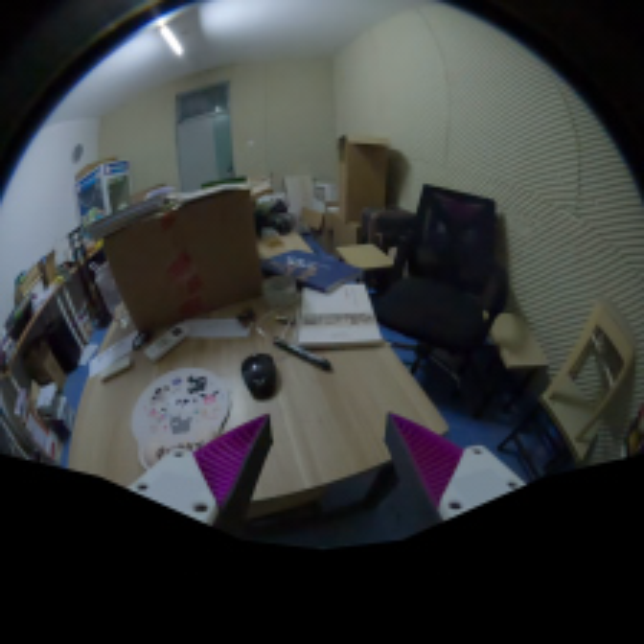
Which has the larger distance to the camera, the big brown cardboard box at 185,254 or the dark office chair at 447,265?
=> The dark office chair.
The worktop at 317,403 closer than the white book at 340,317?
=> Yes.
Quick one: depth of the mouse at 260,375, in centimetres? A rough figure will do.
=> Approx. 44 centimetres.
